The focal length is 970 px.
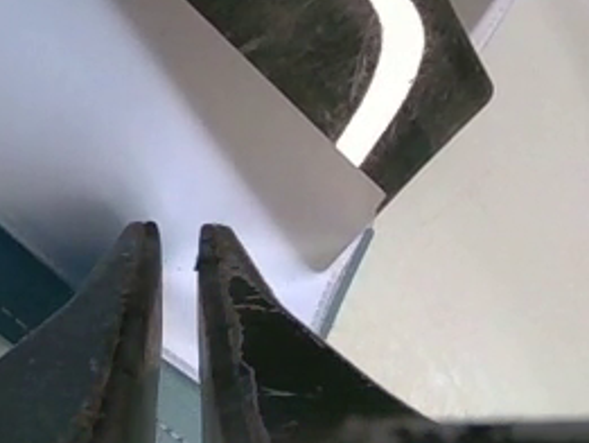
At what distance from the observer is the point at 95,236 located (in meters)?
0.15

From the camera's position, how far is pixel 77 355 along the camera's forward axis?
0.09m

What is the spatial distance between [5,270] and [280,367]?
59 mm

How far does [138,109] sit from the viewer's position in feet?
0.49

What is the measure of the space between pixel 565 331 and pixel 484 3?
0.09 meters

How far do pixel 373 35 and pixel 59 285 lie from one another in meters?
0.07

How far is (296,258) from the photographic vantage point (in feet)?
0.58

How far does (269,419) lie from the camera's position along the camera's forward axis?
0.08m

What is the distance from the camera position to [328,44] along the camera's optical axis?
17.1 cm

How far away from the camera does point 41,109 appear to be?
0.456 ft

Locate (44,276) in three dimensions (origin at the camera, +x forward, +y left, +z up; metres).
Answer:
(0.140, 0.037, -0.008)

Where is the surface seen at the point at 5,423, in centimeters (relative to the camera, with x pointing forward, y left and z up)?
(7.6, 2.3, -1.6)

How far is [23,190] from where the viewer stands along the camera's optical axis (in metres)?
0.14

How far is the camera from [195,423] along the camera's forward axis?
16.2cm

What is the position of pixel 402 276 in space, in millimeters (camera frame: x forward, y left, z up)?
(205, -21, -11)
